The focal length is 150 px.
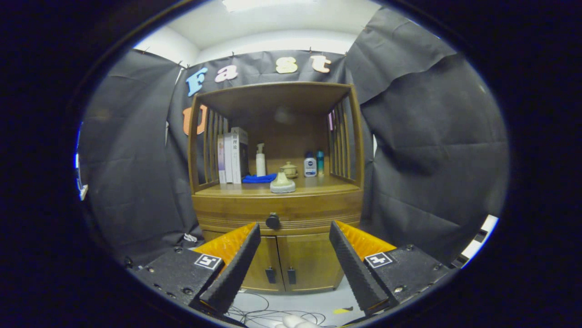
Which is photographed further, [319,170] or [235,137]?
[319,170]

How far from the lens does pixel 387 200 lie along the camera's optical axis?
0.779 meters

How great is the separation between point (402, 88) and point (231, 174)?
1.049 metres

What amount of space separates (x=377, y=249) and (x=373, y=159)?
101.3cm

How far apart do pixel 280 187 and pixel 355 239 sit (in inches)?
13.34

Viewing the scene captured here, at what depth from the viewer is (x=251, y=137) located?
87.8 cm

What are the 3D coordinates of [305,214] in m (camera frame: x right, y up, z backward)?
(0.030, -0.160, -0.400)

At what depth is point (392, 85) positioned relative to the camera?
1.940ft

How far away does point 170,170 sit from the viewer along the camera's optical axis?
0.794 metres

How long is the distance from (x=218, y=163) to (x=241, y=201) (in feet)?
1.120

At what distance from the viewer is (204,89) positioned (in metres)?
0.819

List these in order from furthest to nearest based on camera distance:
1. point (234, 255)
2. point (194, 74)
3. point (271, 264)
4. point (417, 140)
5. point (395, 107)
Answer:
point (194, 74), point (395, 107), point (417, 140), point (271, 264), point (234, 255)

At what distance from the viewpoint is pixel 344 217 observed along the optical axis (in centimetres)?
40.8

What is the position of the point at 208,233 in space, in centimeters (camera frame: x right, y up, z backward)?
(-30.3, -26.7, -38.8)

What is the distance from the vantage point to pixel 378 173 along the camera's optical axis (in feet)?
2.891

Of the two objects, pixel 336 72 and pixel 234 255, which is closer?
pixel 234 255

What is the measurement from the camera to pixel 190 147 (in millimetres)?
400

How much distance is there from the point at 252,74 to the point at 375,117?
968mm

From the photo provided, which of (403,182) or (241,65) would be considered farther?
(241,65)

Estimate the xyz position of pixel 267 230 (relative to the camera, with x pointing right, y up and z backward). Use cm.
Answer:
(-8.2, -21.8, -39.2)

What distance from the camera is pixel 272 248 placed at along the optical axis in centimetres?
38.8

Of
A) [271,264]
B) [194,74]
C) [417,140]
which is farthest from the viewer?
[194,74]

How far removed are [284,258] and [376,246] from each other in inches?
16.95
